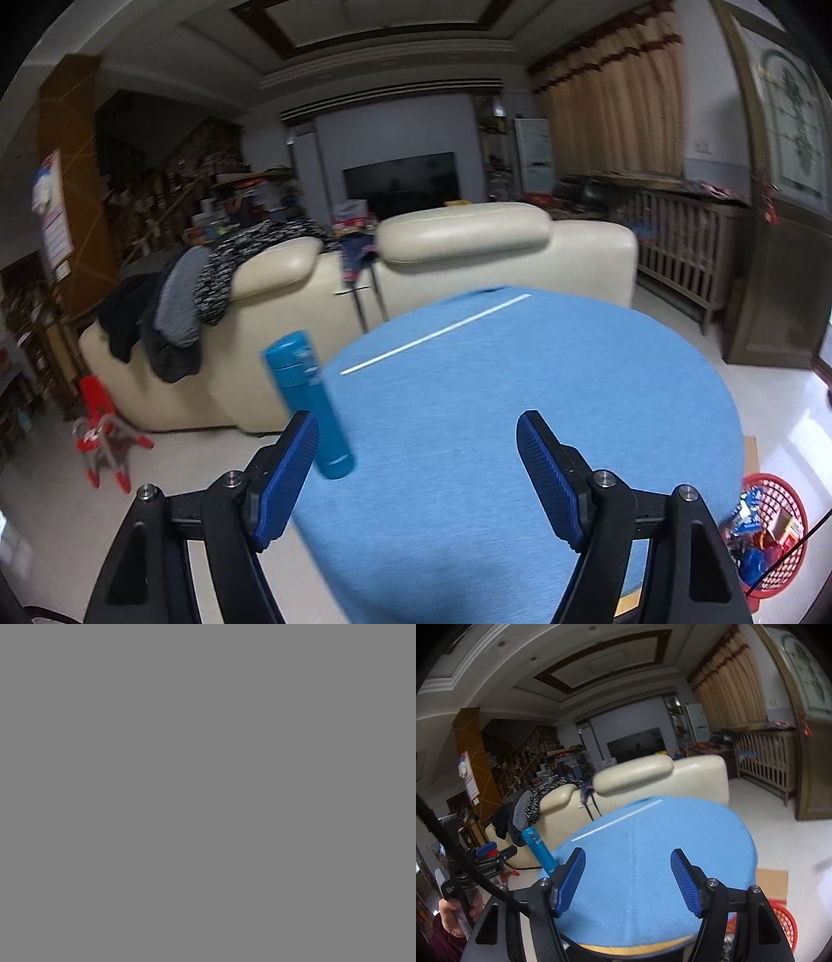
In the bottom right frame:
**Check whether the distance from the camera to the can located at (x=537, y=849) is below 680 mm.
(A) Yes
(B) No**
(A) Yes

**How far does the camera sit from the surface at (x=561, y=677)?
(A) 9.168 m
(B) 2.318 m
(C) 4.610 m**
(B) 2.318 m

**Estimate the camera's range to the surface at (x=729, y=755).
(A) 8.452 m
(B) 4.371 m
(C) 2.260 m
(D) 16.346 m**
(C) 2.260 m

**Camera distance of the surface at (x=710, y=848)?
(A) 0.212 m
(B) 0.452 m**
(B) 0.452 m

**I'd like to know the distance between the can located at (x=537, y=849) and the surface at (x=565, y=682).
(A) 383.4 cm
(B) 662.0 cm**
(A) 383.4 cm

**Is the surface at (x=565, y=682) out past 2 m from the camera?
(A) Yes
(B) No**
(A) Yes

